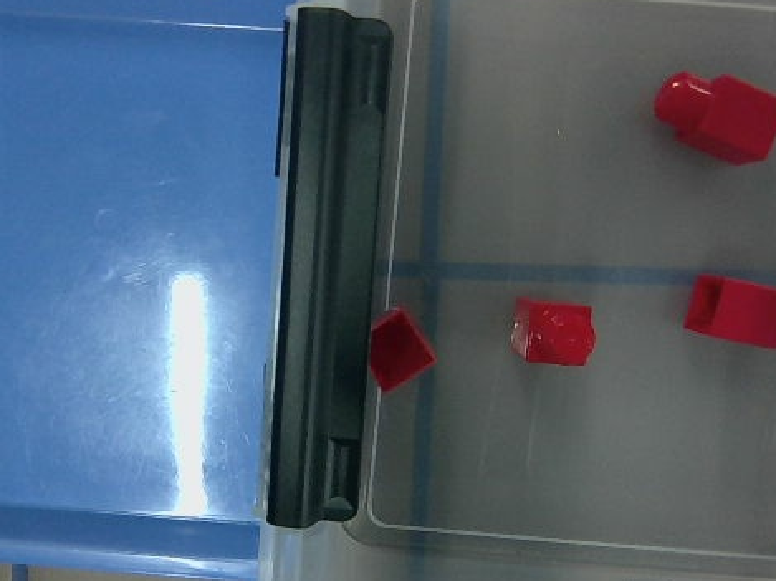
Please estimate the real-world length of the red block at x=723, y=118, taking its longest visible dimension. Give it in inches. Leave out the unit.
2.4
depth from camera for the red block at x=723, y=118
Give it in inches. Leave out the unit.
15.1
